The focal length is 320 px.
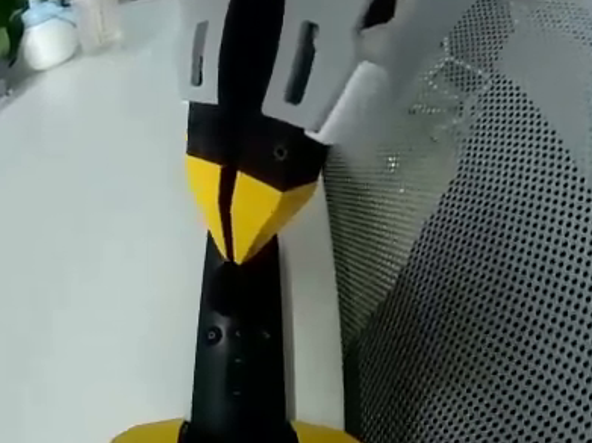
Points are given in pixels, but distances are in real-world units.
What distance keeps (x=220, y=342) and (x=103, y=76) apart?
0.413 meters

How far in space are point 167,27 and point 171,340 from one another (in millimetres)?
647

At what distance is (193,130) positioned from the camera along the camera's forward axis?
0.128m

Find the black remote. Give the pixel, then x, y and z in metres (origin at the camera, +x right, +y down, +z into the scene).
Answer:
[236, 389], at (-0.021, 0.063, 0.107)

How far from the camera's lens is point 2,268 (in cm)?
14.3

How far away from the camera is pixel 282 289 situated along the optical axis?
16.2 centimetres

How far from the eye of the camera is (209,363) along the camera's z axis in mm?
117

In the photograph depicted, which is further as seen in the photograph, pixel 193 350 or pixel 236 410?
pixel 193 350

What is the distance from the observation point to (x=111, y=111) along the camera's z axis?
0.279 meters

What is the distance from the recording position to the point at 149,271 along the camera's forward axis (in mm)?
160

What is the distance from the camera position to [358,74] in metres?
0.092

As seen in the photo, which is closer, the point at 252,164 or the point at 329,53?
the point at 329,53

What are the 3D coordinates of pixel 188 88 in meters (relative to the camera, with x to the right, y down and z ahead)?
(-0.042, -0.057, 0.121)

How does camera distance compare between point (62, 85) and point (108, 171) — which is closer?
point (108, 171)

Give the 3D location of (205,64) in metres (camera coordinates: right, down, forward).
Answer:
(-0.033, -0.064, 0.113)

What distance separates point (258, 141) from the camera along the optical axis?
0.117m

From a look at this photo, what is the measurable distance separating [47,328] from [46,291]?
0.026m

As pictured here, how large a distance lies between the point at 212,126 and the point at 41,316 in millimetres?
139
